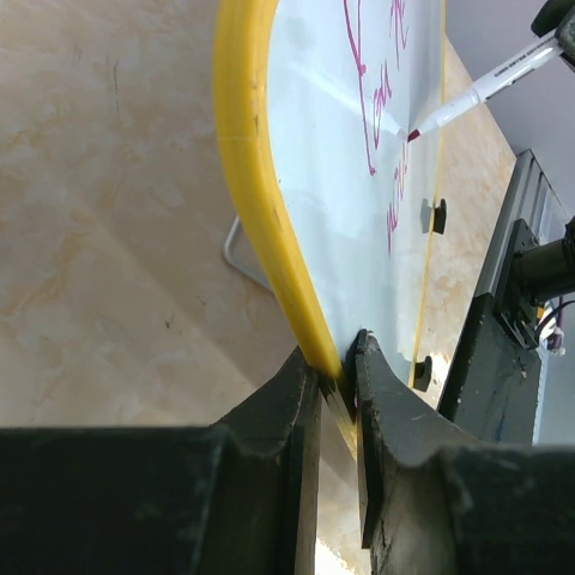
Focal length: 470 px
**Give the lateral move that would center the gripper on the board at pixel (324, 84).**
left: 0.003 metres

**How far to go forward till I'm level with the white marker at pixel (542, 50)?
a. 0.079 metres b. 0.128 metres**
b

**What is the lateral distance, with direction, from the gripper tips to the white marker at pixel (542, 50)?
a. left: 0.088 metres b. right: 0.088 metres**
b

**Please report the distance between the lens and the board at pixel (324, 84).
a. 0.387 metres b. 0.192 metres c. 0.095 metres**
c

